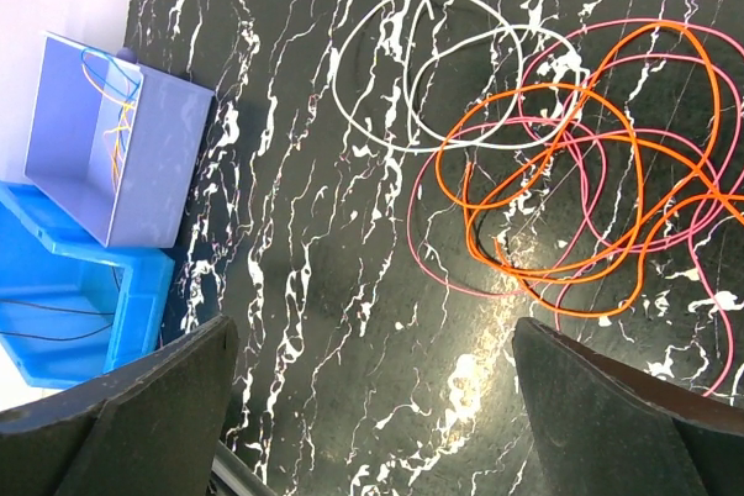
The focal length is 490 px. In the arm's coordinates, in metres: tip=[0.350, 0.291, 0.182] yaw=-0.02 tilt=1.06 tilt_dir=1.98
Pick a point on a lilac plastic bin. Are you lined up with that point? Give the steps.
Lilac plastic bin: at (137, 212)
Where the gripper would land, going straight down: (545, 307)
Gap right in the picture ≈ -0.365 m
Gap up in the picture ≈ 0.085 m
Picture right, in the arm's axes = (cos(yaw), sin(yaw)) = (cos(-0.02), sin(-0.02)) = (1.000, -0.020)
Picture up, in the arm's axes = (-sin(yaw), cos(yaw)) = (0.020, 1.000)
Move = gap right · picture right + gap up · picture up = -0.365 · (1.000, -0.020) + 0.085 · (0.020, 1.000) = (-0.363, 0.092) m
New position = tip + move = (0.350, 0.291) + (-0.363, 0.092) = (-0.013, 0.383) m
Length of the move = √((-0.363)² + 0.092²) = 0.374 m
Lined up (within 0.02 m)? 0.374 ≥ 0.02, so no
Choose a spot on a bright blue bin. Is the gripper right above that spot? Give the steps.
Bright blue bin: at (45, 239)
Where the gripper would land, going straight down: (545, 307)
Gap right in the picture ≈ -0.410 m
Gap up in the picture ≈ 0.058 m
Picture right, in the arm's axes = (cos(yaw), sin(yaw)) = (cos(-0.02), sin(-0.02)) = (1.000, -0.020)
Picture up, in the arm's axes = (-sin(yaw), cos(yaw)) = (0.020, 1.000)
Move = gap right · picture right + gap up · picture up = -0.410 · (1.000, -0.020) + 0.058 · (0.020, 1.000) = (-0.409, 0.066) m
New position = tip + move = (0.350, 0.291) + (-0.409, 0.066) = (-0.059, 0.357) m
Length of the move = √((-0.409)² + 0.066²) = 0.414 m
Lined up (within 0.02 m)? 0.414 ≥ 0.02, so no
